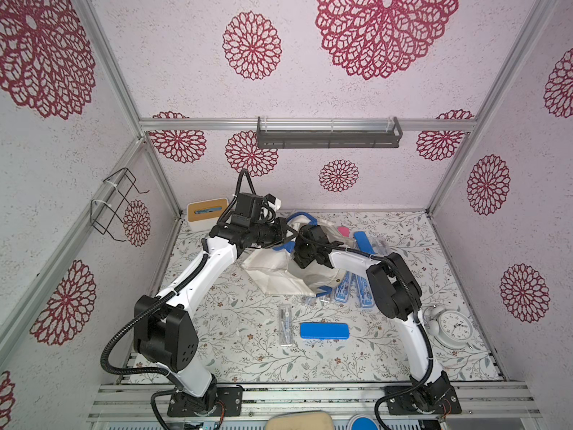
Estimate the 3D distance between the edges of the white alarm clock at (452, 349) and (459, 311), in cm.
12.1
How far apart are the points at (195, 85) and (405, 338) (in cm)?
95.6
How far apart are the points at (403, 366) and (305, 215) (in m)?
0.554
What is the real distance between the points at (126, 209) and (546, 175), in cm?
126.4
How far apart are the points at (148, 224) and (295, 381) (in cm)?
78.5
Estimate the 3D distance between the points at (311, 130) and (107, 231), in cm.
71.0
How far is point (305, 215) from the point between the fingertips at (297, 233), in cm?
8.1
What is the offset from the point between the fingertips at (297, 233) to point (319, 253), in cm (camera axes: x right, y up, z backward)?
6.9, -6.0, -1.1
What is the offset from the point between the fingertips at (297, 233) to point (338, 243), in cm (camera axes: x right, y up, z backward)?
12.4, -3.0, -0.2
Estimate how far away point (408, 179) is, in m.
1.167
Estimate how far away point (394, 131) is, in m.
0.945
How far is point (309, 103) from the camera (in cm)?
90.9
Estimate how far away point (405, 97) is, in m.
0.897
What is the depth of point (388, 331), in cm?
89.0
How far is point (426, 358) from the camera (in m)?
0.639
